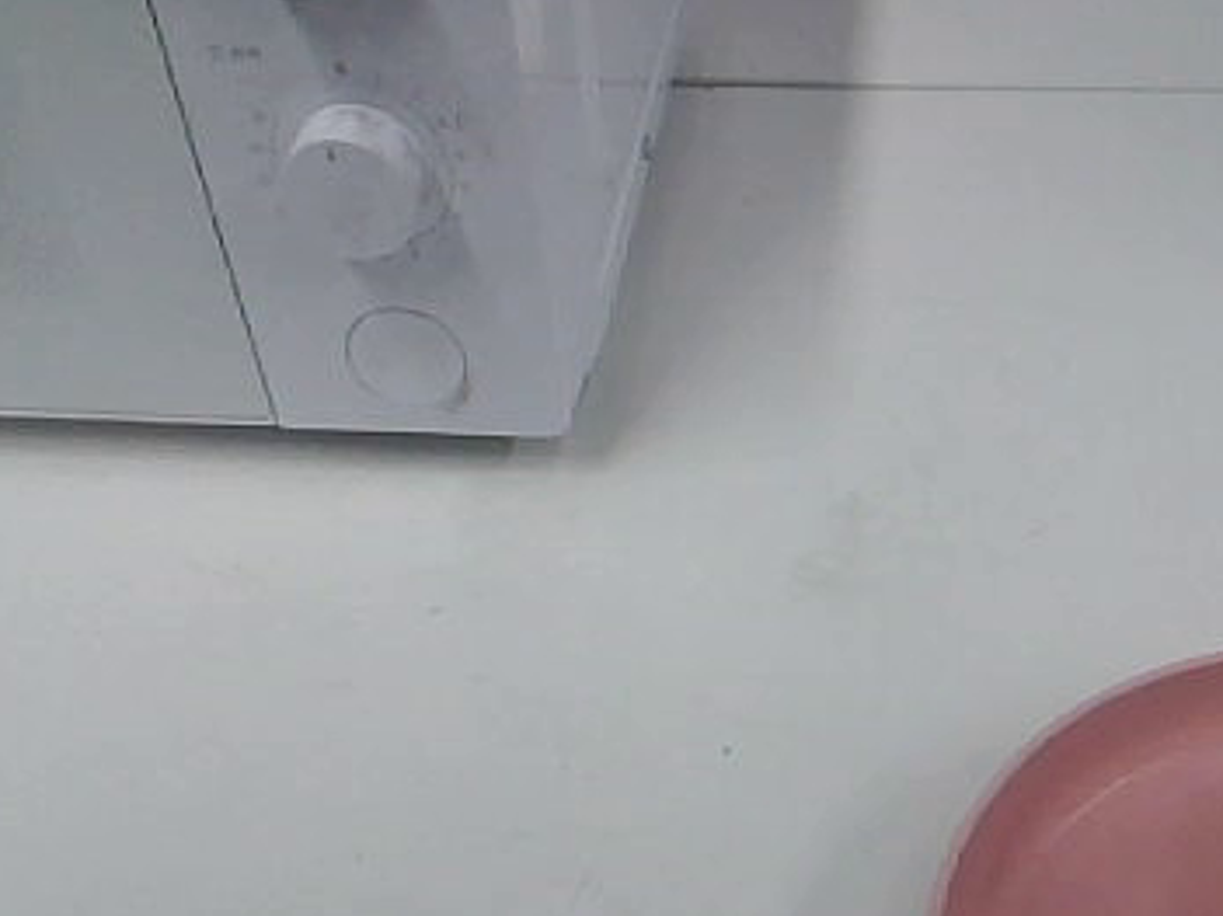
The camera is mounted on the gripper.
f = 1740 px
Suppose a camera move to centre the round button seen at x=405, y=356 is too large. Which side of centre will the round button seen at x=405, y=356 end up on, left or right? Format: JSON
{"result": "right"}

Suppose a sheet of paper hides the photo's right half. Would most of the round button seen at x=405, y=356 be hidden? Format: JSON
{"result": "no"}

